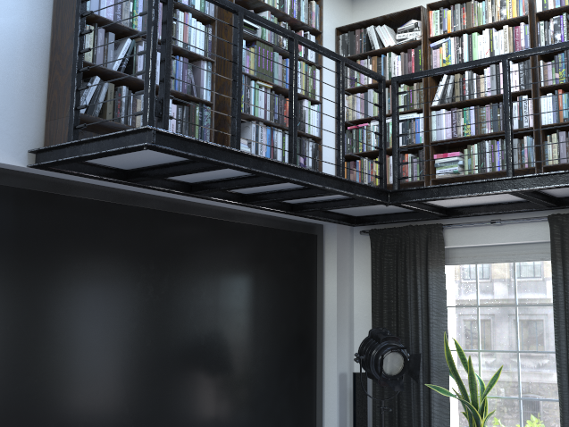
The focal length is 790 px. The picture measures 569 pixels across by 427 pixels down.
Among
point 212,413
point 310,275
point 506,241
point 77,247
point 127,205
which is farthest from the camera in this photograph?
point 310,275

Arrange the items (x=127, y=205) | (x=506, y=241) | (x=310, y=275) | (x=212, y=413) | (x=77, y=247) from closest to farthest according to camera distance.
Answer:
(x=77, y=247) < (x=127, y=205) < (x=212, y=413) < (x=506, y=241) < (x=310, y=275)

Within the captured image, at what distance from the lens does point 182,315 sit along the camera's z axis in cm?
535

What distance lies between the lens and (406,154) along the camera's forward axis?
6.26m

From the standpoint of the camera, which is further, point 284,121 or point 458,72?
point 458,72

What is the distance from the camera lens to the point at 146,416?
5042 mm

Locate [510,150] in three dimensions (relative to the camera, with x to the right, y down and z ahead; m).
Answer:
(1.45, -0.40, 5.00)

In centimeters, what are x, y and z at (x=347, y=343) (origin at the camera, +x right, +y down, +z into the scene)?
(52, 108, 661)

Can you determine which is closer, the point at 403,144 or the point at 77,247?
the point at 77,247

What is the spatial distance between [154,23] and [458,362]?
3.72 m

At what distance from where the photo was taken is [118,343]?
492 centimetres

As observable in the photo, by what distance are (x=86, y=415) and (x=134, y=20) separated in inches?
91.1

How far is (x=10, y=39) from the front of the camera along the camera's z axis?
435cm

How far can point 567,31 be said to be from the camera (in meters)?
5.54

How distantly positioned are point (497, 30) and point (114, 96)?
9.98 feet

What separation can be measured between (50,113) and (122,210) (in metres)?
0.83

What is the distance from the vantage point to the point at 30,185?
4.52m

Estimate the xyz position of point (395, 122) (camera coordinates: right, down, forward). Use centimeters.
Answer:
(79, -65, 558)

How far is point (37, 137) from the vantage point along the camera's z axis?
4438 mm

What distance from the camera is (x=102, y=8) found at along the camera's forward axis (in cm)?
419

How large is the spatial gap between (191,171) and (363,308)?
2.70 metres

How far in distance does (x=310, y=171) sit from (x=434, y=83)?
1.95 m

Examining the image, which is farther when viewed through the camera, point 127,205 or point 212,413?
point 212,413
